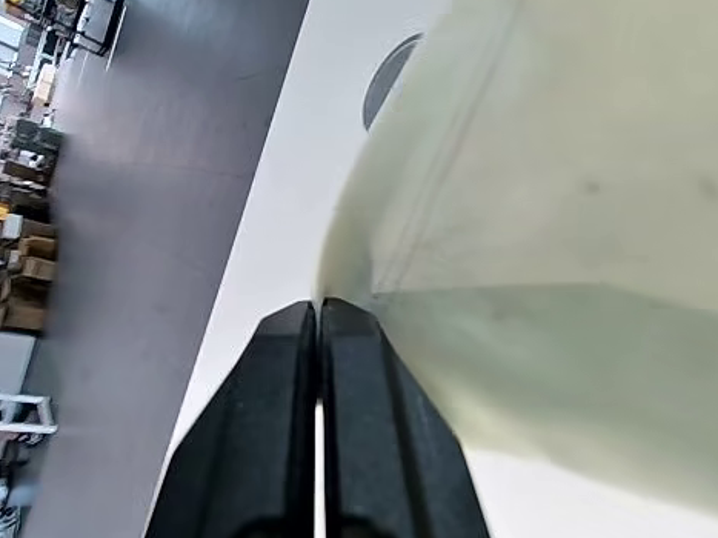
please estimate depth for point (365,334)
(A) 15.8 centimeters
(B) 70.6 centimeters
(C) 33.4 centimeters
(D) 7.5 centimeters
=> (D)
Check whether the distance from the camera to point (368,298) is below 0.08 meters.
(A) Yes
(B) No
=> (B)
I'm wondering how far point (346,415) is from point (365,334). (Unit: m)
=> 0.016 meters
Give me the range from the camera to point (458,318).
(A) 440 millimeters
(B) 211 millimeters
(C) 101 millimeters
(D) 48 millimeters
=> (C)
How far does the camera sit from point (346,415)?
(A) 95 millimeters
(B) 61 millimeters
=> (B)
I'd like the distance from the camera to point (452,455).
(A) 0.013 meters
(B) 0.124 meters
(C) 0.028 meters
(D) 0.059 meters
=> (D)
